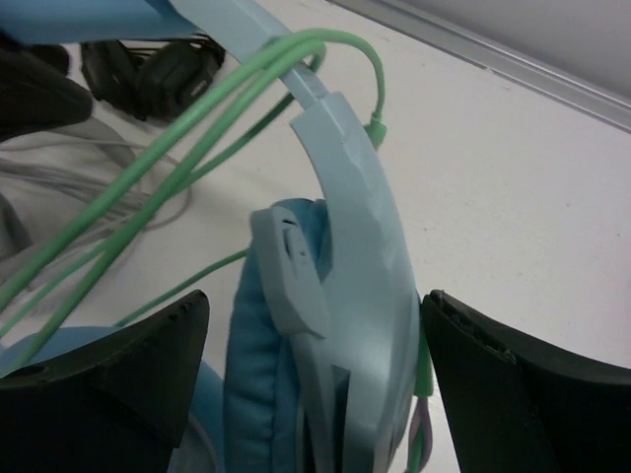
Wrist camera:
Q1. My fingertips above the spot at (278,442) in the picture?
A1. Yes.

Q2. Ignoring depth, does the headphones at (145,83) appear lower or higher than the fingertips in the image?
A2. Higher.

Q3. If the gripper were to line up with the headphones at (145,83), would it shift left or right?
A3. Left.

